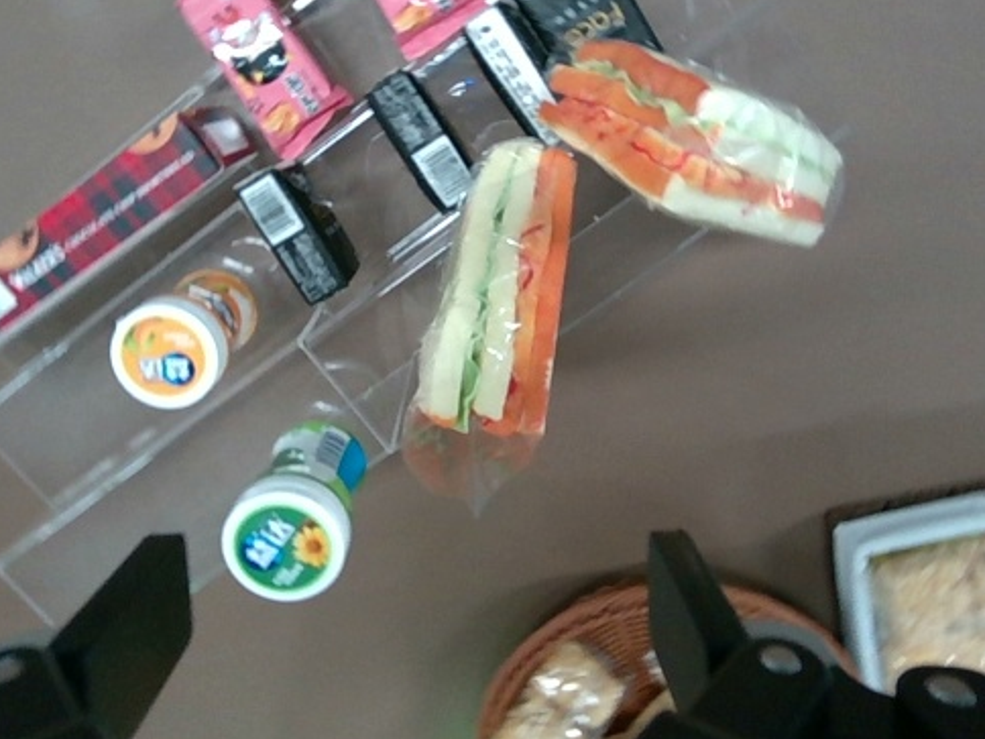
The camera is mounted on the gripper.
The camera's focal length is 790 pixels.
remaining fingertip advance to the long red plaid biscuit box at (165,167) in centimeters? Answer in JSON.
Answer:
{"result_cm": 28.5}
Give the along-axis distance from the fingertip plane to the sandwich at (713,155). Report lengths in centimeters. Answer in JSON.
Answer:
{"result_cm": 14.2}
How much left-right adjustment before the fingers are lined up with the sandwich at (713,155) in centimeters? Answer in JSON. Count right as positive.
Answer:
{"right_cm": 9.6}
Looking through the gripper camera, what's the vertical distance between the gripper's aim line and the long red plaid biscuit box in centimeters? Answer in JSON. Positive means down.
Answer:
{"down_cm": -7.3}
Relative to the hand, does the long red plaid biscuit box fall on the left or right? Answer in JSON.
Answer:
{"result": "left"}
